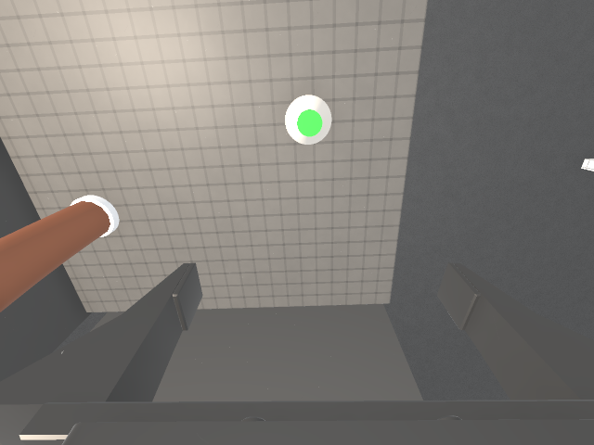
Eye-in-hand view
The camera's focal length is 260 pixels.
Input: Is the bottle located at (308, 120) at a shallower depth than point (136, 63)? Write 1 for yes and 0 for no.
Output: 1
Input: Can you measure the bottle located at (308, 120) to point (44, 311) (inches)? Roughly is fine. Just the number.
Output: 27
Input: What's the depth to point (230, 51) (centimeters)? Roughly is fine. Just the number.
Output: 44
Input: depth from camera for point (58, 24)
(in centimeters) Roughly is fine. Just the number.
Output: 42
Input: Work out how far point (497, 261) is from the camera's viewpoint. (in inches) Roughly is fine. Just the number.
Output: 65
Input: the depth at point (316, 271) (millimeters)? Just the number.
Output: 615
